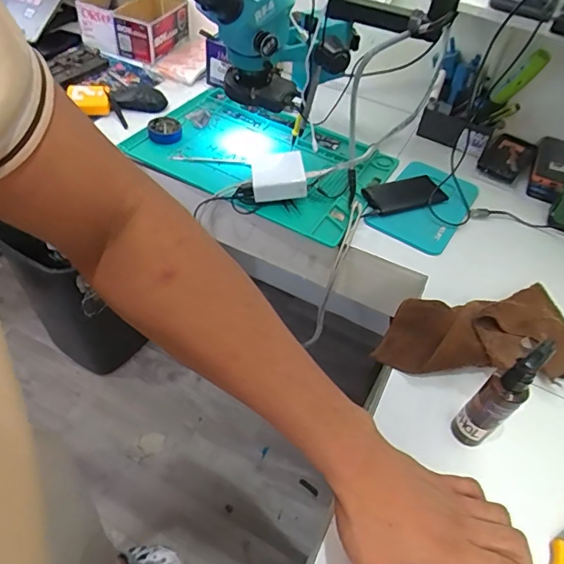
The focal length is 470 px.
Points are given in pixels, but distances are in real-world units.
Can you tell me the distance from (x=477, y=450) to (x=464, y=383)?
0.276 feet

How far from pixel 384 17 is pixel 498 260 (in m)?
0.41

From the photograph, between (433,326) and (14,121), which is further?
(433,326)

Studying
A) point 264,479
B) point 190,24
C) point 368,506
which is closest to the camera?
point 368,506

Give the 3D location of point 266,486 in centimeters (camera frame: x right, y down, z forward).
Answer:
(-4.0, 53.2, 122.8)

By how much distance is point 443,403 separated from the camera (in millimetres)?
586

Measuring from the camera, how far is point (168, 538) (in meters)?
1.13

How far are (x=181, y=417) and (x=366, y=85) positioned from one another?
97.3 cm

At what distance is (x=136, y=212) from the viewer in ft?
0.94

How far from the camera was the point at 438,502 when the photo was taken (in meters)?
0.35

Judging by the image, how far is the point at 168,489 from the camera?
3.946 feet

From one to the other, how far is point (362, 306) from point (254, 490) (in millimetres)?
681

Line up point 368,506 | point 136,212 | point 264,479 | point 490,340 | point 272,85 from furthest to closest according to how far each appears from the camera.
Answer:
point 264,479 → point 272,85 → point 490,340 → point 368,506 → point 136,212

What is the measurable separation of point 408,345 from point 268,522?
801 millimetres

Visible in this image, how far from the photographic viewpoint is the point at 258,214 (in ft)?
2.50

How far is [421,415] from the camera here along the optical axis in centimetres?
59.6

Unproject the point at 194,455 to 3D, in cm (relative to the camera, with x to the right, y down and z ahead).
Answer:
(-23.3, 46.3, 126.1)

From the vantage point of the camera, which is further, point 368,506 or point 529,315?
point 529,315

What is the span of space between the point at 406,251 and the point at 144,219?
20.67 inches

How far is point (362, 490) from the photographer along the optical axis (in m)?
0.33

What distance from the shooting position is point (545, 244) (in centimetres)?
77.4

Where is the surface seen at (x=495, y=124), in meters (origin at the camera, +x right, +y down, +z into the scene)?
(0.392, -0.289, 0.866)

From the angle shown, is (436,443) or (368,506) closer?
(368,506)
